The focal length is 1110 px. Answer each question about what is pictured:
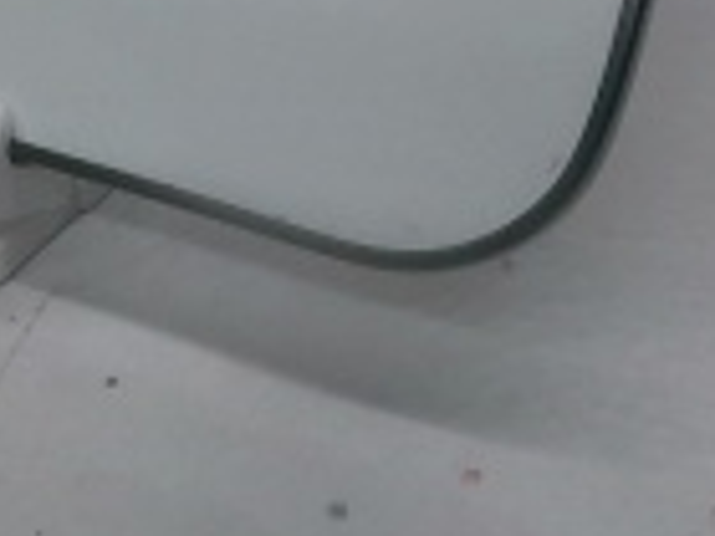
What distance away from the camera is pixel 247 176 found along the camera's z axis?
0.596 feet

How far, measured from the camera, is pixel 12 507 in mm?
171

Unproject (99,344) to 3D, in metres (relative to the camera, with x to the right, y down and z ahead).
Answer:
(-0.047, 0.014, 0.197)

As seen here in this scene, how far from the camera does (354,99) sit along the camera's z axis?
17.6cm

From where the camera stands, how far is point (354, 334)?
0.200m

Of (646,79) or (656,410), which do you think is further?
(646,79)

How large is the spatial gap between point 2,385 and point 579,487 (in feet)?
0.318

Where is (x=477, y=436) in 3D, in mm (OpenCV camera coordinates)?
(19, 27, 184)

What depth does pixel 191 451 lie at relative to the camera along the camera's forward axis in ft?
0.590

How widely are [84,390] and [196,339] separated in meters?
0.022

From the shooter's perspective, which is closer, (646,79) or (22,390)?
(22,390)

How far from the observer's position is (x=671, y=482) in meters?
0.178

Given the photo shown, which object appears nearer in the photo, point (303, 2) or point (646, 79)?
point (303, 2)

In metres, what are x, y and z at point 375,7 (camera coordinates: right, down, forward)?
(0.002, -0.041, 0.175)

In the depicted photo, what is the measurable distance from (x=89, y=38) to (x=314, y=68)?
1.67 inches

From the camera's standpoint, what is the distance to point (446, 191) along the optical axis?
0.173 meters

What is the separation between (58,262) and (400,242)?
75 mm

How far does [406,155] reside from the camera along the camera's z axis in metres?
0.174

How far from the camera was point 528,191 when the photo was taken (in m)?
0.170

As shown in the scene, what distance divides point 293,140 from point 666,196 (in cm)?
8.9

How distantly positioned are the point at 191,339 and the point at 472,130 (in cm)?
6.4
